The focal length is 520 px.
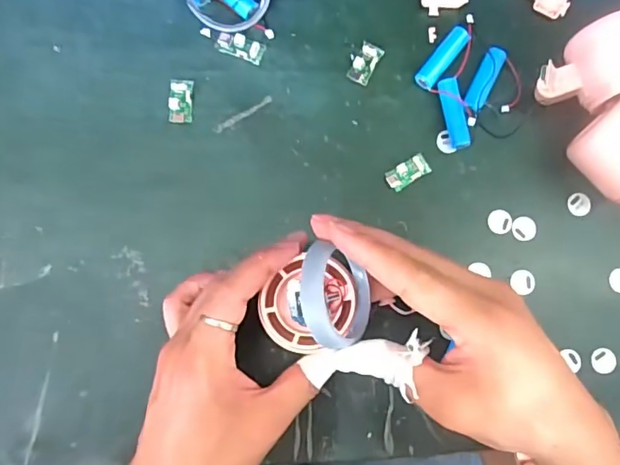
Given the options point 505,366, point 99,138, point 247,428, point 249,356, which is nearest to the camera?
point 505,366

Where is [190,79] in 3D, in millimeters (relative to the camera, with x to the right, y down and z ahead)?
(-81, -106, 374)

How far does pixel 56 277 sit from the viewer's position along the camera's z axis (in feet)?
1.18

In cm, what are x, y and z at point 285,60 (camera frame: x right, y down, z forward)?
(-1.6, -12.1, 37.4)

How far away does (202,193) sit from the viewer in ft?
1.19

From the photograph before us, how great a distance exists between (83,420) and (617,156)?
0.38 metres

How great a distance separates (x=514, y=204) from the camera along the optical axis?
0.36 m

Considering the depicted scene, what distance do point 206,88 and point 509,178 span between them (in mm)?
221

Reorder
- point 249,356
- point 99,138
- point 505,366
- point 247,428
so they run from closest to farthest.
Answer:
point 505,366 → point 247,428 → point 249,356 → point 99,138

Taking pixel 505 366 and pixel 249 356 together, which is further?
pixel 249 356

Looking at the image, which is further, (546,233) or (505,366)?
(546,233)

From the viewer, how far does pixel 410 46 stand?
0.37m

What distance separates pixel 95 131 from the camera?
0.37m

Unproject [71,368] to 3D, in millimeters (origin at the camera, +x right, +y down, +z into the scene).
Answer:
(-149, 86, 351)

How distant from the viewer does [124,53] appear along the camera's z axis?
37.9 cm

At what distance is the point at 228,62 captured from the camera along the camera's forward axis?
37.6 cm

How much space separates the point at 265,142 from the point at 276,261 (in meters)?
0.11

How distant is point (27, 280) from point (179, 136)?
0.13 m

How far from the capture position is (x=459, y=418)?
250 millimetres

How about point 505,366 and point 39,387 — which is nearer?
point 505,366

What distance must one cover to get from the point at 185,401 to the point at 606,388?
26.8cm

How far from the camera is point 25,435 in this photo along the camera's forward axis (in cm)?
34.5

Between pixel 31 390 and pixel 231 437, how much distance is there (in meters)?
0.15
